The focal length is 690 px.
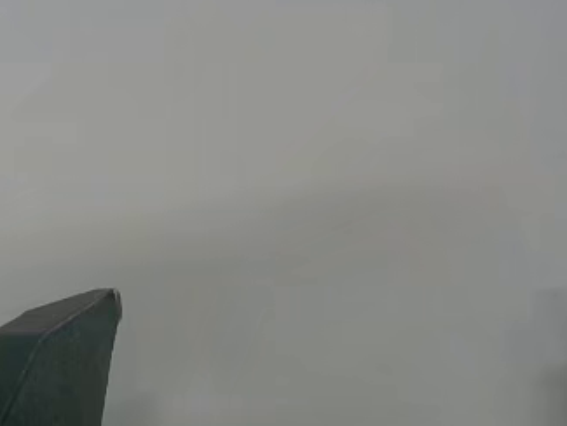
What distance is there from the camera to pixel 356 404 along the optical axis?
103mm

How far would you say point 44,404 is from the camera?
70 millimetres

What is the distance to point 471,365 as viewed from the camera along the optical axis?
104 mm

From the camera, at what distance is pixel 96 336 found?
0.089 metres

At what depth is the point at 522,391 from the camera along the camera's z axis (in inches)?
3.97
